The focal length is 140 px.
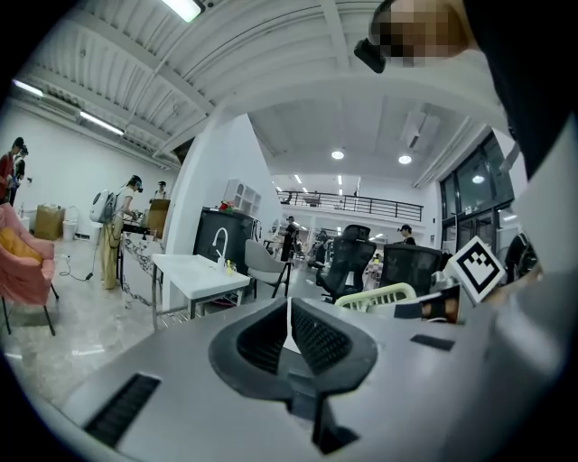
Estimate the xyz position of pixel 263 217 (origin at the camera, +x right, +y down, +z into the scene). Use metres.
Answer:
(-0.777, -0.434, 4.127)

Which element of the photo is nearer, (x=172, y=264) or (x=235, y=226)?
(x=172, y=264)

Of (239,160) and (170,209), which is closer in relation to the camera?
(170,209)

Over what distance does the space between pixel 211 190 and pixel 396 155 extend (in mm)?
7526

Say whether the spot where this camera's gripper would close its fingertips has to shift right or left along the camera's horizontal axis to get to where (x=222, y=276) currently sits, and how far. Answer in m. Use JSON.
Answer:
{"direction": "left", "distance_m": 0.487}

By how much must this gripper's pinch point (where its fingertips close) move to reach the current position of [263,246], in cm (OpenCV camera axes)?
(-23.1, 8.6, 107.6)

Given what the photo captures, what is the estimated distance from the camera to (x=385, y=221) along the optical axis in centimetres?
545.1

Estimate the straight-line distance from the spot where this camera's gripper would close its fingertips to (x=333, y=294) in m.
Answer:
1.568

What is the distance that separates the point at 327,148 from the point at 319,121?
1.613 metres

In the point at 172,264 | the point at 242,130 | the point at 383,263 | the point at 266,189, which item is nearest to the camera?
the point at 172,264

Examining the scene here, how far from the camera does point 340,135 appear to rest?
512.5 cm

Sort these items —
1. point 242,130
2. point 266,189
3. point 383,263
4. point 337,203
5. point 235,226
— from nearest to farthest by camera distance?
point 383,263
point 235,226
point 242,130
point 266,189
point 337,203

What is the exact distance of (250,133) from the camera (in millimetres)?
3019

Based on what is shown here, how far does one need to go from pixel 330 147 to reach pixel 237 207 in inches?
226.94

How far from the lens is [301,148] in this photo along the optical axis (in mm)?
6556

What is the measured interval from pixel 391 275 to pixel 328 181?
23.527ft

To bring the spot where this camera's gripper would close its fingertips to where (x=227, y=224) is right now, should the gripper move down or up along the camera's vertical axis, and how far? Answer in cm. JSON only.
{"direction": "up", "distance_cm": 12.6}

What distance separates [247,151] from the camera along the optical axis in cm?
309.3

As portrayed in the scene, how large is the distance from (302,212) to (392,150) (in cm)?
528.7

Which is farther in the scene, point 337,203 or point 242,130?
point 337,203

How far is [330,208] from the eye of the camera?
638.4 cm

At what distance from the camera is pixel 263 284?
2264 mm

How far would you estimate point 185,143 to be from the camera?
2.325 meters

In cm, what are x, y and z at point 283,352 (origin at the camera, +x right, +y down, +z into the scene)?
(-2.0, 45.6, 41.1)

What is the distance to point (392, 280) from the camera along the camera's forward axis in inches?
39.71

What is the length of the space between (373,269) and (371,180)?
567.5 centimetres

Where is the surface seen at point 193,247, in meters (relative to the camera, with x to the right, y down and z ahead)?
(-1.143, 0.201, 1.447)
